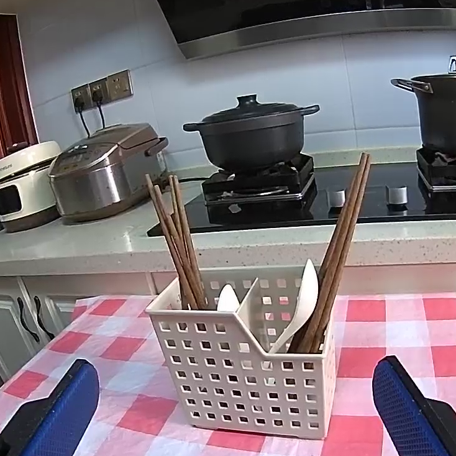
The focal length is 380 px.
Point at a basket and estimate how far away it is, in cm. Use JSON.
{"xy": [232, 384], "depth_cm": 32.5}
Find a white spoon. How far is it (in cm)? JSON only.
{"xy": [308, 286], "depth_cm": 30.5}
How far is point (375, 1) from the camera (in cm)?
72.1
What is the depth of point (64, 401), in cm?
9.3
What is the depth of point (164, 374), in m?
0.469
